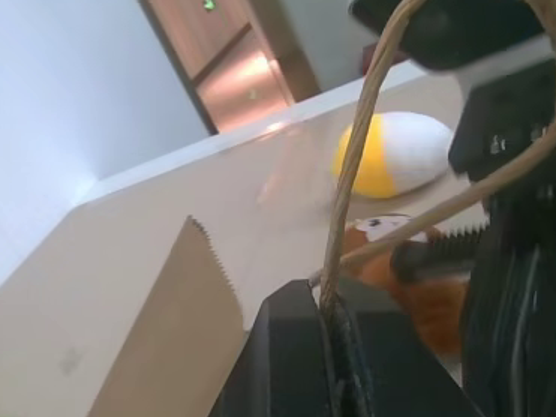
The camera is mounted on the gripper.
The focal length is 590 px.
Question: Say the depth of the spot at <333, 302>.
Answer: I'd say 80 mm.

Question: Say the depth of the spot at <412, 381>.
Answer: I'd say 64 mm.

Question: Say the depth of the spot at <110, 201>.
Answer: I'd say 846 mm.

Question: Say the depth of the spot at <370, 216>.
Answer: I'd say 444 mm.

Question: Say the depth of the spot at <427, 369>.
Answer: I'd say 66 mm.

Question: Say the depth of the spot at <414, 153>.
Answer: I'd say 436 mm.

